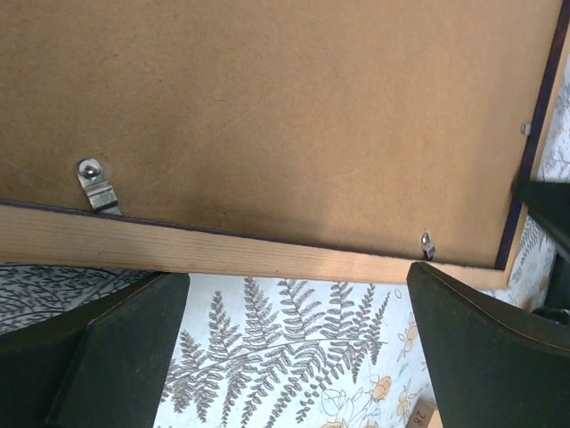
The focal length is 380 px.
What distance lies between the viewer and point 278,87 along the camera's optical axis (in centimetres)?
15.8

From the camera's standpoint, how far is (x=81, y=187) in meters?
0.123

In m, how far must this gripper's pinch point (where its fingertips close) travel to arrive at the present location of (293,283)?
0.044

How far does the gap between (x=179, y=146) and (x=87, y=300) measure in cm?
6.2

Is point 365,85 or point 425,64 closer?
point 365,85

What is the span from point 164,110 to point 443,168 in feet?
0.578

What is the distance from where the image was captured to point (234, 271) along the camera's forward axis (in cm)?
15.1

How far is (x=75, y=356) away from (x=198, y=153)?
8.3cm

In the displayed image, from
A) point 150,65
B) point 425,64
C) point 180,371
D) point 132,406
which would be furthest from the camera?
point 425,64

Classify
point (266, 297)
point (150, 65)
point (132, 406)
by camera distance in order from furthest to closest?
1. point (266, 297)
2. point (150, 65)
3. point (132, 406)

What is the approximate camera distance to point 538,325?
0.259ft

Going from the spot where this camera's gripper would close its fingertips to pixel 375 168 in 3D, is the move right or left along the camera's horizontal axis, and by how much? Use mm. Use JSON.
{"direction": "right", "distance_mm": 42}

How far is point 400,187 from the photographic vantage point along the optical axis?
21.5 cm

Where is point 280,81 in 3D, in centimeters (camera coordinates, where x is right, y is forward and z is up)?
(-0.2, 15.8, 5.4)

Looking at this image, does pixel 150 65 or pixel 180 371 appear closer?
pixel 150 65

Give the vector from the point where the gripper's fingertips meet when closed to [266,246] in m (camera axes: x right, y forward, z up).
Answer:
(-0.013, 0.010, 0.007)

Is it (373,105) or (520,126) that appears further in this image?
(520,126)

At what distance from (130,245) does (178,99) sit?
0.173 ft

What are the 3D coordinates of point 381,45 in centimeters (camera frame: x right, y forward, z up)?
(4.8, 18.8, 8.4)

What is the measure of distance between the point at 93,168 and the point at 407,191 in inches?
6.44

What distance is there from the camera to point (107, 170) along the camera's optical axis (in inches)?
4.97

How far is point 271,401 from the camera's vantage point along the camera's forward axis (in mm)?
196

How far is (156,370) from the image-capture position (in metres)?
0.118

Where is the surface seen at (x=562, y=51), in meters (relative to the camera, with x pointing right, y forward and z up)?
(0.229, 0.303, 0.134)

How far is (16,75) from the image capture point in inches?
4.29

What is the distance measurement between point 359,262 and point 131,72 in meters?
0.132

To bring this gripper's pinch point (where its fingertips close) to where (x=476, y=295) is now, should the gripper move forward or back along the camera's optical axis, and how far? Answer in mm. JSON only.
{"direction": "back", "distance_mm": 47}
